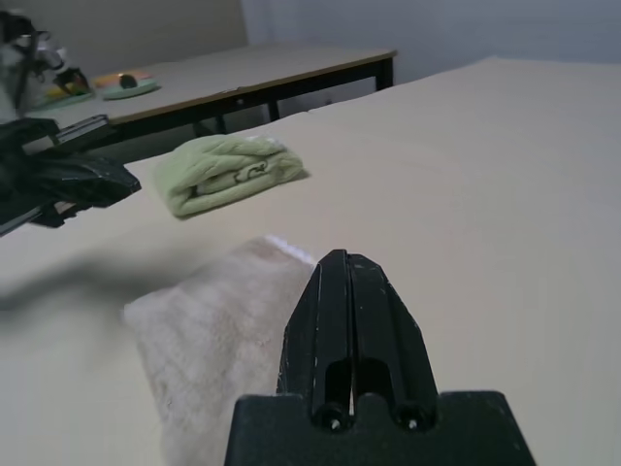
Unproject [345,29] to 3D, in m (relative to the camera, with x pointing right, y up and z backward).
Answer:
(0.178, 0.896, -1.676)

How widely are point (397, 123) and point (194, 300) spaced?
1.615 ft

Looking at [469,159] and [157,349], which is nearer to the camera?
[157,349]

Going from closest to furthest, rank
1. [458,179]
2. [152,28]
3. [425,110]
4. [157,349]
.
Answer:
[157,349]
[458,179]
[425,110]
[152,28]

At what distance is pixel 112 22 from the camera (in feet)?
6.739

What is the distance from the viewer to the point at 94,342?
0.280 m

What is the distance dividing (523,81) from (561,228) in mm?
619

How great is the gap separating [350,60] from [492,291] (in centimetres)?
111.5

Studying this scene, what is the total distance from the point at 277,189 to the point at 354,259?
37.2cm

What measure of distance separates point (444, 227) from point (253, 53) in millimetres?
1648

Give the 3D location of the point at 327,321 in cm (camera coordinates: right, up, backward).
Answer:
(0.5, -2.1, -9.0)

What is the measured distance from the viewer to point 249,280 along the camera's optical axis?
310mm

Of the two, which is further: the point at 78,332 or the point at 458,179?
the point at 458,179

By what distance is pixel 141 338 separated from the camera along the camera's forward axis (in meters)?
0.275

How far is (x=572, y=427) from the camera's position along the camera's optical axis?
187 millimetres

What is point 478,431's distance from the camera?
62 mm

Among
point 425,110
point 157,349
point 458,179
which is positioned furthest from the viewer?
point 425,110

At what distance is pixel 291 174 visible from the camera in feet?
1.623

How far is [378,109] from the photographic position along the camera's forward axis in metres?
0.742

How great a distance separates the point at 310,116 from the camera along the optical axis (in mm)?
749

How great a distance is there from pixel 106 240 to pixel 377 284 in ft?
1.284

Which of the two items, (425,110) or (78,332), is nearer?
(78,332)

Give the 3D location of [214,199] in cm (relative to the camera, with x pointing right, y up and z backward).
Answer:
(-10.8, 4.0, -45.7)
